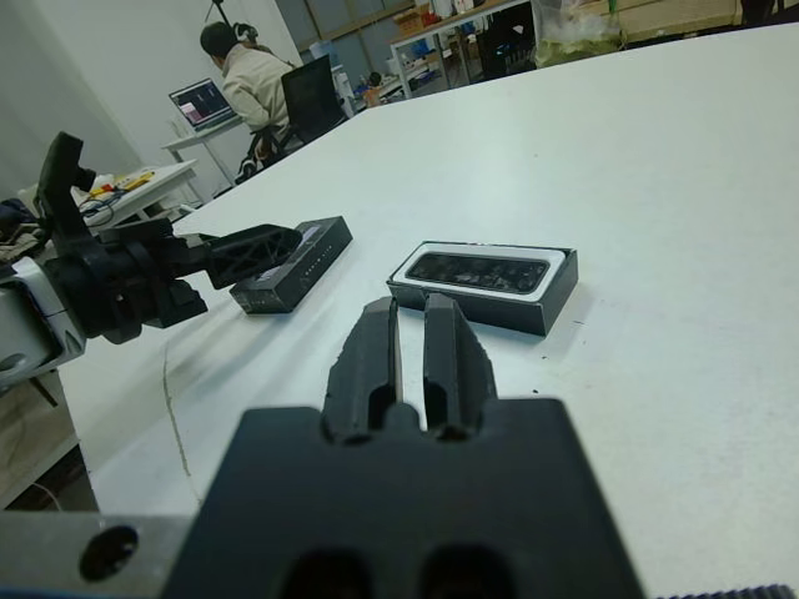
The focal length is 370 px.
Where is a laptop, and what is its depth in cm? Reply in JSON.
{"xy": [201, 100], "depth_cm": 252.3}
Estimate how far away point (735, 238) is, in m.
0.20
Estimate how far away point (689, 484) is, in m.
0.12
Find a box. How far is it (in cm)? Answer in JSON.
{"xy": [272, 292], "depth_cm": 28.7}
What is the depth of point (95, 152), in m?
2.94
